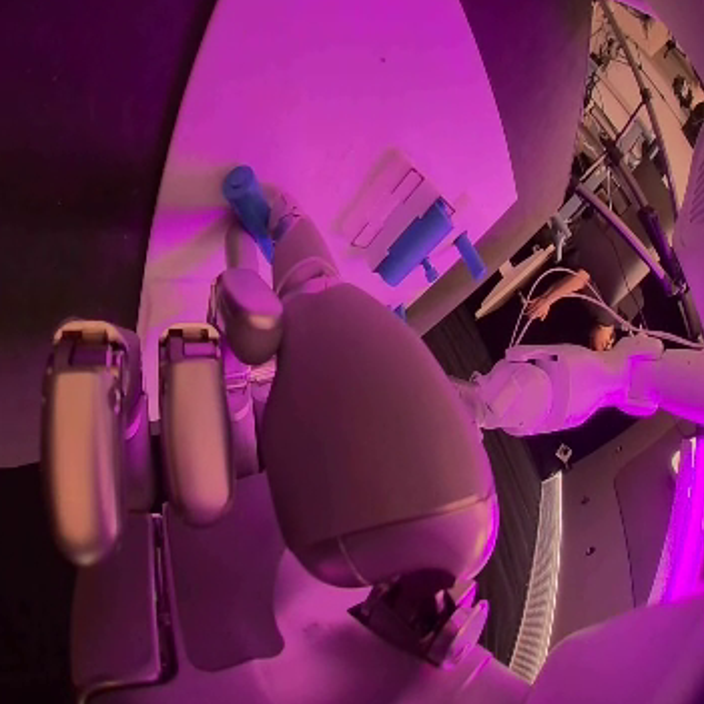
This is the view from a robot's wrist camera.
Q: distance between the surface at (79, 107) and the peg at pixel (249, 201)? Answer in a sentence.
They're about 72 mm apart.
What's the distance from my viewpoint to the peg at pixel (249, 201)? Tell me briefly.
About 98 mm from the camera.
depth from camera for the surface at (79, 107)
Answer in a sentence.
Its depth is about 38 mm.
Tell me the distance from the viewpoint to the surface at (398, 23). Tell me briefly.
Approximately 75 mm.
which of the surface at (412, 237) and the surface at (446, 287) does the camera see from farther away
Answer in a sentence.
The surface at (446, 287) sits farther back.
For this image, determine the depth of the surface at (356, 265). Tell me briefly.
Looks like 220 mm.
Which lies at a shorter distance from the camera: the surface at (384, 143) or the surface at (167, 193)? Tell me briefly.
The surface at (167, 193), it seems.
